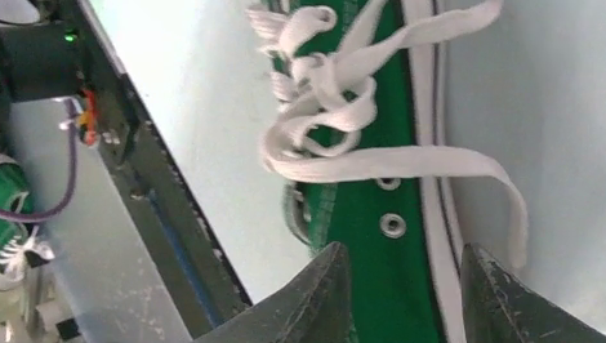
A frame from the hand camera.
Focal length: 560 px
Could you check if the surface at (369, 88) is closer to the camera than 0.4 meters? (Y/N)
Y
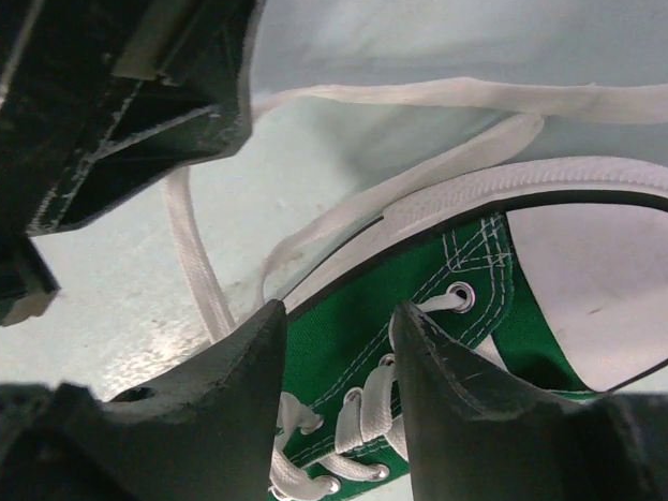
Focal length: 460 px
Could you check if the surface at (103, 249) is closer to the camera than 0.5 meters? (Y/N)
Y
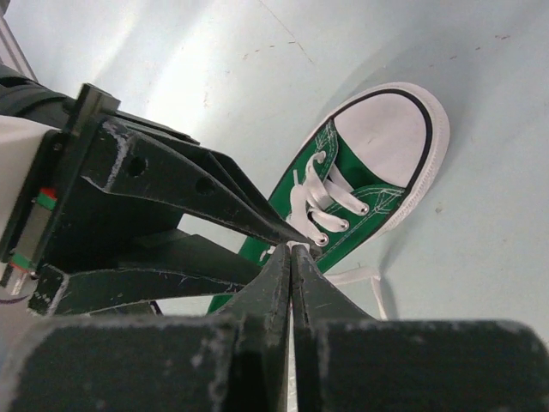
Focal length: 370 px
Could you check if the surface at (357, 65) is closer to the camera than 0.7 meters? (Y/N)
Y
